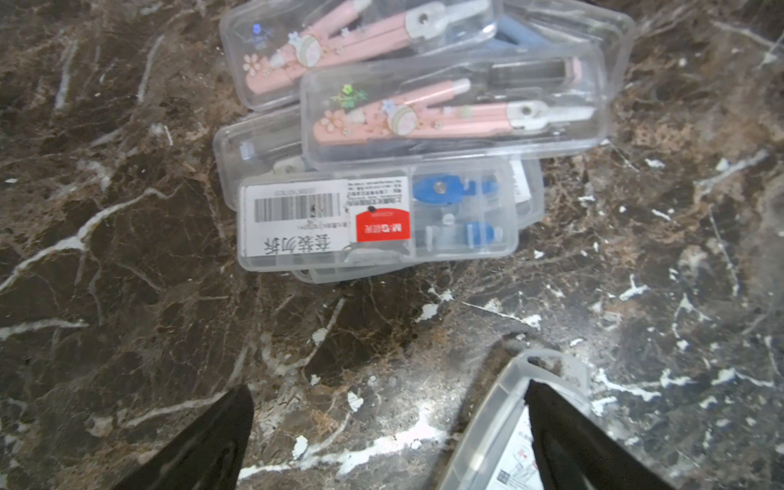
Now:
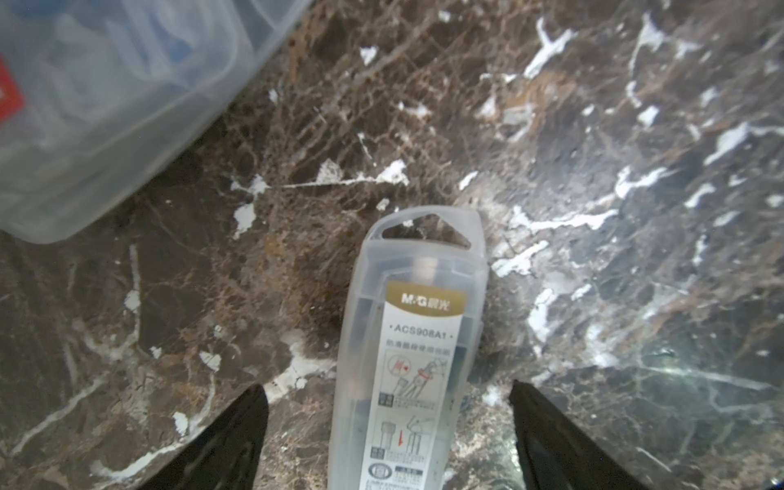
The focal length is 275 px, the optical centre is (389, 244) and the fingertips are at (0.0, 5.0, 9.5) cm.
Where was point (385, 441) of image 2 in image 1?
out of view
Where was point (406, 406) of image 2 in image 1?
[516, 486]
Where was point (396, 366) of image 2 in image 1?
[518, 453]
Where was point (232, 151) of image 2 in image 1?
[439, 271]
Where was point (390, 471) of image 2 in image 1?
out of view
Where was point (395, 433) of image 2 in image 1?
out of view
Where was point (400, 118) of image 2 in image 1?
[546, 292]
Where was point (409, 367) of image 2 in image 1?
[527, 456]
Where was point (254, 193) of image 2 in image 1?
[442, 299]
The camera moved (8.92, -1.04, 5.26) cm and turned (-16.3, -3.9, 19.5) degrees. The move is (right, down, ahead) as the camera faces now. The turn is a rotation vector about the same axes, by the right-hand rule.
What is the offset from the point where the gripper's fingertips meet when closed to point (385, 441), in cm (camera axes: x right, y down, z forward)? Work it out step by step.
In image 1: out of view, so can't triangulate
Estimated depth ≈ 9.9 cm
Right of the camera ≈ -0.1 cm
Down from the camera ≈ 6.7 cm
From the fingertips = (right, down, depth) − fingertips = (-0.1, 6.7, 9.9) − (0.0, 5.0, 9.5) = (-0.1, 1.7, 0.4) cm
Would closing now pinch that exact spot? maybe
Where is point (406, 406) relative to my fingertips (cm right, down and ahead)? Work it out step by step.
In image 1: (516, 486)
Lens distortion: small
Corrected for the turn = (516, 486) rotated by (16.3, 3.9, -19.5) degrees = (570, 331)
Shift in x = 570 − 406 = 164 px
Pixels from centre = 570 − 389 = 181 px
Depth = (focal length × move right − pixels from centre × move ahead) ÷ shift = (275 × 8.92 − 181 × 5.26) ÷ 164 = (2453 − 952.06) ÷ 164 = 1500.94 ÷ 164 = 9.2 cm
Right of the camera ≈ 0.6 cm
Down from the camera ≈ 5.1 cm
From the fingertips = (right, down, depth) − fingertips = (0.6, 5.1, 9.2) − (0.0, 5.0, 9.5) = (0.6, 0.1, -0.3) cm
Would closing now pinch that exact spot? yes
